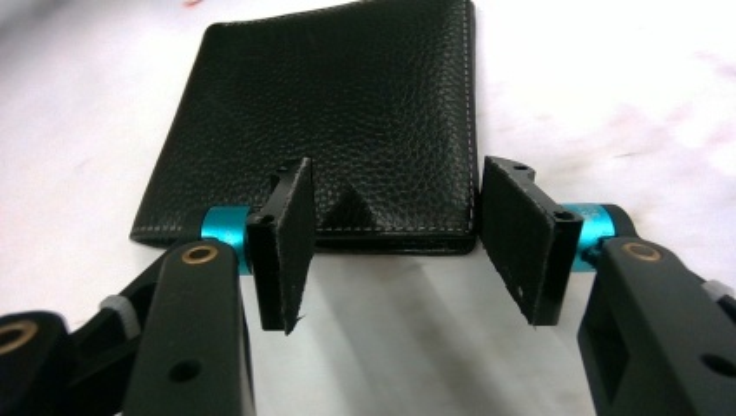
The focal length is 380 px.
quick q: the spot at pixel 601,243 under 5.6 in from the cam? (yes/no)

Yes

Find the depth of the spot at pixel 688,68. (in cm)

The depth is 11.2 cm.

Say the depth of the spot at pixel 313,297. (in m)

0.115 m.

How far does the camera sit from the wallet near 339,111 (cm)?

Maybe 12.2 cm.

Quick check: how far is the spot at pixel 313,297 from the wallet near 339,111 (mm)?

Estimated: 59 mm.

